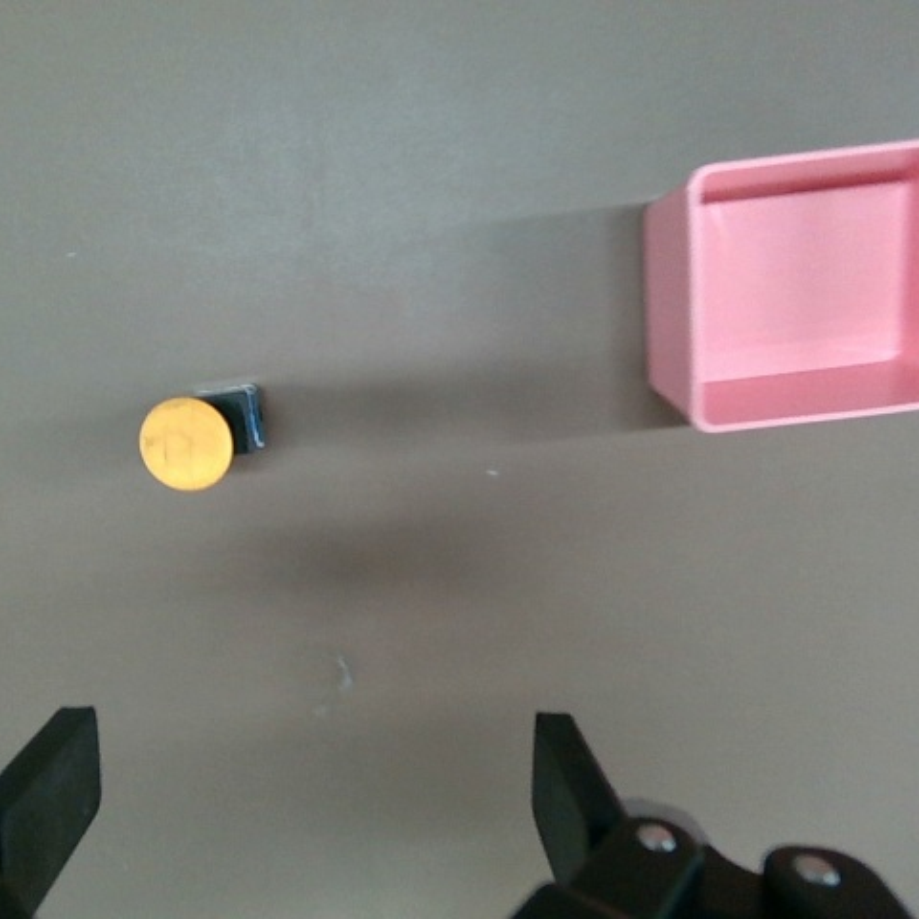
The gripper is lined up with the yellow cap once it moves 6 centimetres left and 5 centimetres up.
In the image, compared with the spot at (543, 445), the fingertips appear lower.
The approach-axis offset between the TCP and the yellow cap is 15 centimetres.
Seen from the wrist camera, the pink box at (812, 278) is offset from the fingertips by 23 centimetres right.
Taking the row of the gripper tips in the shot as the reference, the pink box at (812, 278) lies above it.
